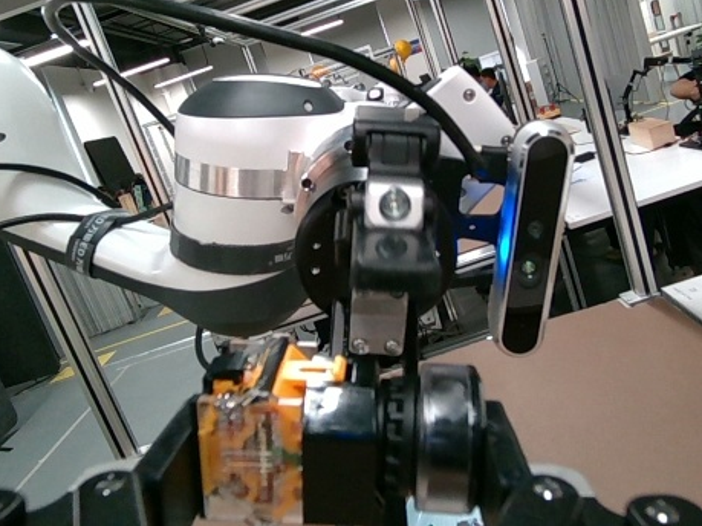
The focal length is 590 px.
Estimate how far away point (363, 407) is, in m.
0.133
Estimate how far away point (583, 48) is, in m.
1.127
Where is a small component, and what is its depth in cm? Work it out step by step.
Position in the image: (250, 409)
Edges: (231, 519), (287, 335)
Size in the image = sqrt((287 - 231)**2 + (519 - 335)**2) = 192 px
Actual size ~ 4.3 cm
Distance = focal length * actual size / size in the image = 590 * 4.3 / 192 = 13.2 cm
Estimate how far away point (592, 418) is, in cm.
90.1
